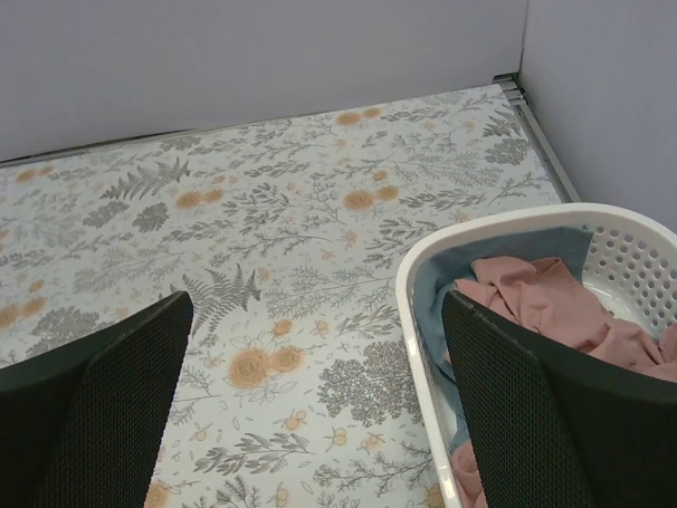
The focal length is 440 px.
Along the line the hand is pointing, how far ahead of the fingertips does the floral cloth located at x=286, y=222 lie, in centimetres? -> 32.3 cm along the approach axis.
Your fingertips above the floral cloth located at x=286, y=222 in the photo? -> No.
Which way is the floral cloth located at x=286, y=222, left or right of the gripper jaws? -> I'm going with left.
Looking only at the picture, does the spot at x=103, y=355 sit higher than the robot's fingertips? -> No.
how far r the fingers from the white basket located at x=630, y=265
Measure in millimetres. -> About 381 mm.
